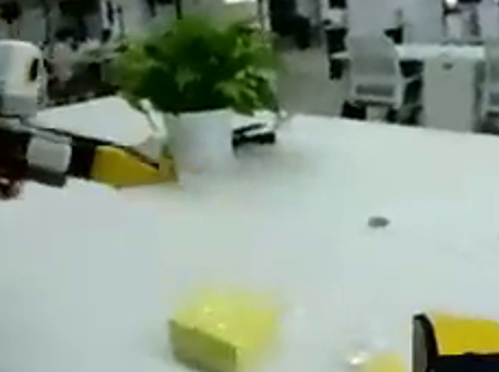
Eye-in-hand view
Prompt: Which is shorter in length in real life, the plant or the yellow silicone block at column 225, row 329?
Response: The yellow silicone block

Prompt: to bring the plant to the yellow silicone block at column 225, row 329, closer to camera or farther from camera?
Response: Closer

Prompt: To get to the plant, does the yellow silicone block at column 225, row 329 need to travel up or down in the frame?
Response: Up

